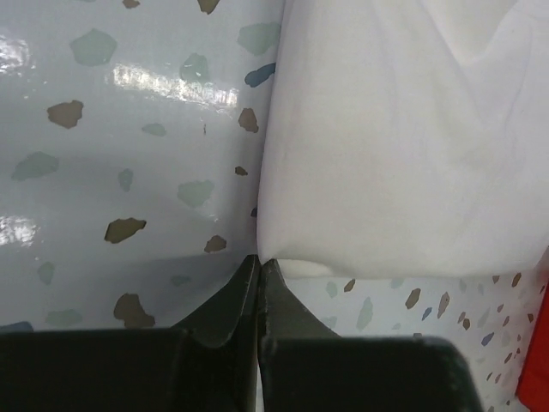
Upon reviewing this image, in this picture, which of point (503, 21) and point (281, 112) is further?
point (503, 21)

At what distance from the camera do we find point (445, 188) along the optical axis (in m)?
0.20

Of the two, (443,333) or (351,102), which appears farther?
(443,333)

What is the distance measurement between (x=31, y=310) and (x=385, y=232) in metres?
0.16

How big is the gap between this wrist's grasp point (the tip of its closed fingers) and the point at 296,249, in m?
0.02

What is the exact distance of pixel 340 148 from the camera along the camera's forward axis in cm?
15.5

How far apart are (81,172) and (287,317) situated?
89 mm

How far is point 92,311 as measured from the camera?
0.13 m

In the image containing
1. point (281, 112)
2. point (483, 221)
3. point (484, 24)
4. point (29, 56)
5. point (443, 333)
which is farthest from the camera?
point (443, 333)

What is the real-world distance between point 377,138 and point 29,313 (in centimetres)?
16.1

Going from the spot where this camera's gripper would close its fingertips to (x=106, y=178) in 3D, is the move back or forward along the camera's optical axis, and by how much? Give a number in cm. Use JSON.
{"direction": "back", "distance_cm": 2.7}

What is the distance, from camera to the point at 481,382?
0.31 meters

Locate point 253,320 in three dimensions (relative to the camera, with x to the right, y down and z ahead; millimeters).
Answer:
(-7, 28, 84)

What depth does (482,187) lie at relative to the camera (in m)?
0.21

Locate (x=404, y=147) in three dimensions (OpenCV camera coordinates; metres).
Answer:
(0.065, -0.032, 0.174)

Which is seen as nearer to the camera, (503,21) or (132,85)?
(132,85)

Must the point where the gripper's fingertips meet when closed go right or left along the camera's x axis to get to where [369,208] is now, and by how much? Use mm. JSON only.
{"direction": "right", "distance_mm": 54}

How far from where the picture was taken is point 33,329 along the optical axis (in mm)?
119

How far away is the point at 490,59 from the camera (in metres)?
0.19

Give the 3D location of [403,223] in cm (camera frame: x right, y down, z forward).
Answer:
(6.8, 0.8, 18.3)

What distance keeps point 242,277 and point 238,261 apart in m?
0.04

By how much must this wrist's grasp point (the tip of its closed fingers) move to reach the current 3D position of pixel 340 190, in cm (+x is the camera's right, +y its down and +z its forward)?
(3.7, -3.3, 1.2)

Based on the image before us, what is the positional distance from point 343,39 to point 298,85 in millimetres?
29

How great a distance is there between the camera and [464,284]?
0.851 feet

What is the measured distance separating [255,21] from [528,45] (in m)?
0.18

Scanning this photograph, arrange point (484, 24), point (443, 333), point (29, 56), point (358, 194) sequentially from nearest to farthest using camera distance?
point (29, 56), point (358, 194), point (484, 24), point (443, 333)

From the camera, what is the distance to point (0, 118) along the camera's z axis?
10.3 centimetres
